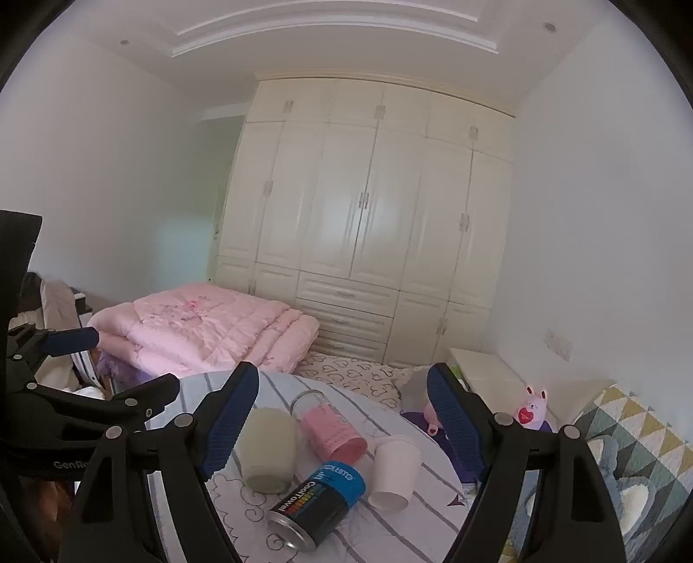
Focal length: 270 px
Identify whichever of point (176, 271) and point (558, 344) lies farther from the camera.
Point (176, 271)
Depth estimate for point (157, 161), please.
2.03 meters
Determine whether point (303, 248) is located at a distance greater than 1 meter from the camera.
Yes
Determine whether point (538, 321) or point (494, 172) is closer to the camera.
Point (538, 321)
